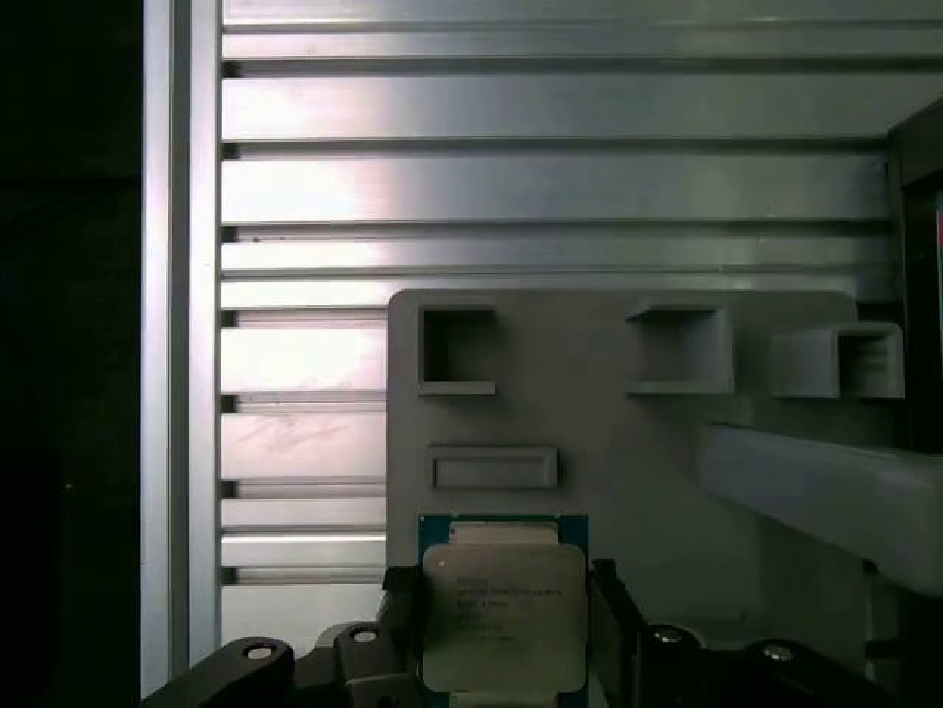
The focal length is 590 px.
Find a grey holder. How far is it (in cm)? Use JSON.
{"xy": [852, 360], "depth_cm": 24.9}
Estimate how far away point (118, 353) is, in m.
1.11
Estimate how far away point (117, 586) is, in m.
1.10
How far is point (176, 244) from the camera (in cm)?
27.6
